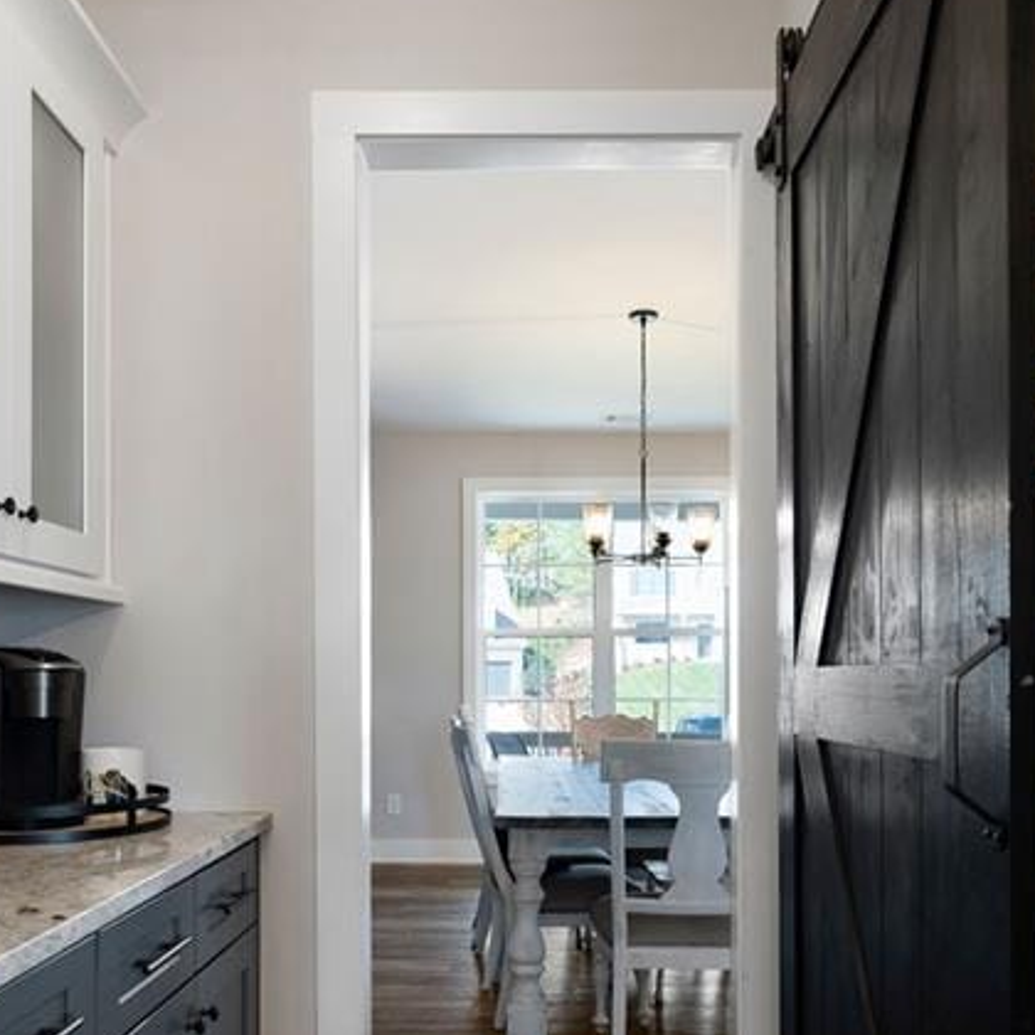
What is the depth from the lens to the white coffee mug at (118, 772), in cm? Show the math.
Edge pixels: (83, 776), (146, 776)
Actual size across the line of sight ≈ 12.2 cm
Size in pixels = 146 − 83 = 63 px
Focal length ≈ 1100 px
Distance = focal length × actual size / size in pixels = 1100 × 12.2 / 63 = 213.0 cm
